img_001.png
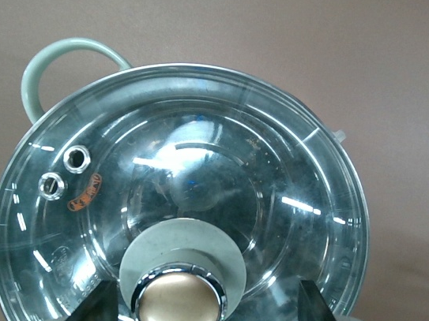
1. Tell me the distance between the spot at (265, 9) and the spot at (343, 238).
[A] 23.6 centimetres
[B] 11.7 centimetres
A
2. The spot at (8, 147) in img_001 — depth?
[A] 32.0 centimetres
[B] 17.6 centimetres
A
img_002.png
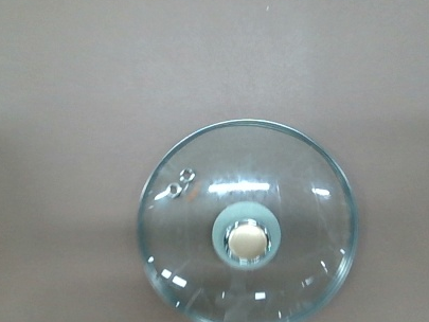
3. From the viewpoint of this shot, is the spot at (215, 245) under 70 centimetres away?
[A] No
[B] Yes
B
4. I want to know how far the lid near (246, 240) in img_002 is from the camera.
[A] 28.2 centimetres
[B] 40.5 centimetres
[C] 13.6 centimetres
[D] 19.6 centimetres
B
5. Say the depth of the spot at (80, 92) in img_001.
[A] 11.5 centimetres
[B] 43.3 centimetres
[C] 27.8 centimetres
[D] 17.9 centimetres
D
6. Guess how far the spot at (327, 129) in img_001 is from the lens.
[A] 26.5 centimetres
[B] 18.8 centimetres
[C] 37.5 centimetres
B
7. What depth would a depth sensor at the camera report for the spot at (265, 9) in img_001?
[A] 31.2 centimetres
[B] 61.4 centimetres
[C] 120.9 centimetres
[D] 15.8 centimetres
A
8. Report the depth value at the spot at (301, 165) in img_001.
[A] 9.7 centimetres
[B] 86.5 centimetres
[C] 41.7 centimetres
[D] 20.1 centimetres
D
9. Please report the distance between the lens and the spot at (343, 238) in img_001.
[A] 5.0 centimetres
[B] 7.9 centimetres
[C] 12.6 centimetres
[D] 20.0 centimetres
D
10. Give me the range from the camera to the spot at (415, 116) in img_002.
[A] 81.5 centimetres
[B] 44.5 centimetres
B
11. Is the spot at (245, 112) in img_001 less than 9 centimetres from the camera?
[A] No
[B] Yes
A
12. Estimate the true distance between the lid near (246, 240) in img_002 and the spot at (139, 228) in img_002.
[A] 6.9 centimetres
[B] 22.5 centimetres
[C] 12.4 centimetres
C
